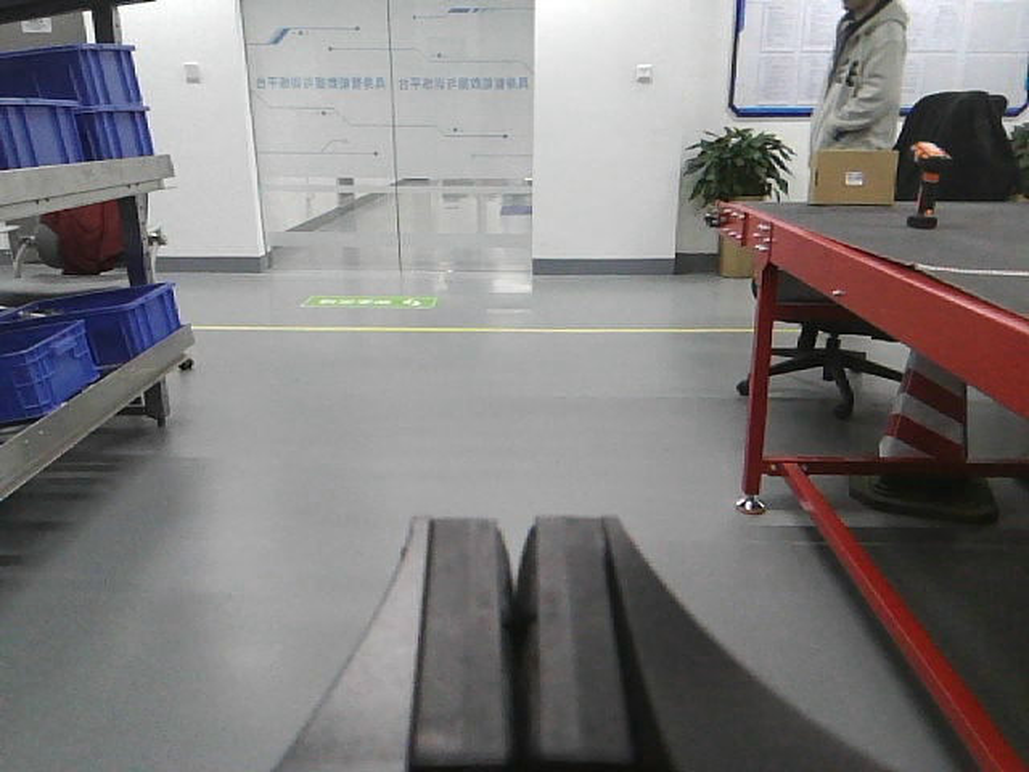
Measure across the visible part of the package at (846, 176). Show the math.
Actual span ≈ 23.6 cm
Edges: (811, 176), (894, 176)
Span in the image = 894 − 811 = 83 px
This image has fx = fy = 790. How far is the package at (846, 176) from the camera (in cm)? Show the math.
Depth = focal length × actual span / span in the image = 790 × 23.6 / 83 = 224.6 cm
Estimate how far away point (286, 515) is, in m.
2.100
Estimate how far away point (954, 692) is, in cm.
131.4
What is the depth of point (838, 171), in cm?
228.2
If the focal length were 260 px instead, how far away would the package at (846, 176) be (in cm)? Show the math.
Depth = focal length × actual span / span in the image = 260 × 23.6 / 83 = 73.9 cm
